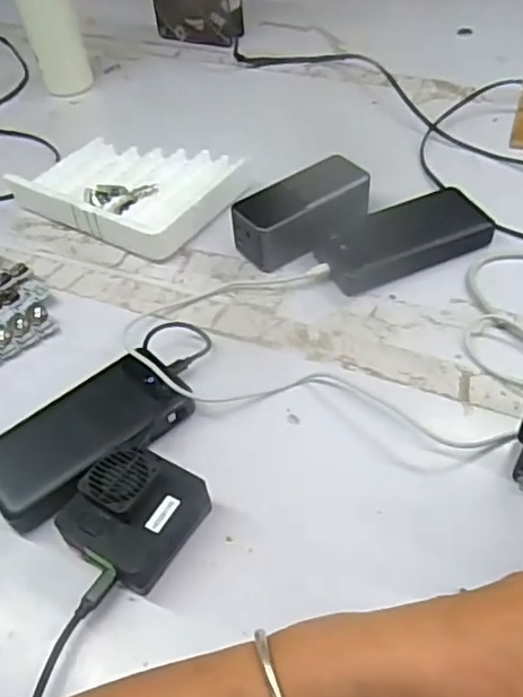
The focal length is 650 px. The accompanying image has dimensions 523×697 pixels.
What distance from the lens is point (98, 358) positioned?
1.830 ft

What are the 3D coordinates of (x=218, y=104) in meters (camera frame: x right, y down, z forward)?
(-0.053, -0.302, 0.830)

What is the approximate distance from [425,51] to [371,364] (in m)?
0.548

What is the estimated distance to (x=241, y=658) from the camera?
0.256 meters

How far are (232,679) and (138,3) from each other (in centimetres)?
106.0

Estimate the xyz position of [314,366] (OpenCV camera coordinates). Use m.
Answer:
(0.043, 0.015, 0.524)

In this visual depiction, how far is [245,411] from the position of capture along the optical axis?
0.498m

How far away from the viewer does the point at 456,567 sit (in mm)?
398

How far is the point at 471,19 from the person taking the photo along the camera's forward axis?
0.914 m

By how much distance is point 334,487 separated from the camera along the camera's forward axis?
0.447 metres

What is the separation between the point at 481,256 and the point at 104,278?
350 millimetres

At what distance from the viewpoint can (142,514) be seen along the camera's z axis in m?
0.406

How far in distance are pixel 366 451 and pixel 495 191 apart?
33.6 cm

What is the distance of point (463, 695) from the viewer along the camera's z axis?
9.10 inches

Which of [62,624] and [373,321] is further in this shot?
[373,321]

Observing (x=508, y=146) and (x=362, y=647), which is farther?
(x=508, y=146)

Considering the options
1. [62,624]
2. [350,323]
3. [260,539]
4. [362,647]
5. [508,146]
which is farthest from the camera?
[508,146]

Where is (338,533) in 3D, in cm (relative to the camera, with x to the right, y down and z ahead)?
(5.1, 12.3, 42.4)

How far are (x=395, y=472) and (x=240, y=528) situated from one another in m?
0.115

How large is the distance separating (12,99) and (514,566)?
83.5 centimetres

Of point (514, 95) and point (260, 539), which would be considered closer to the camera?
point (260, 539)

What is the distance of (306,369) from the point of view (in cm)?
52.2

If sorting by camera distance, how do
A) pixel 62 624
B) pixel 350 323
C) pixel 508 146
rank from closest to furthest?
pixel 62 624 → pixel 350 323 → pixel 508 146
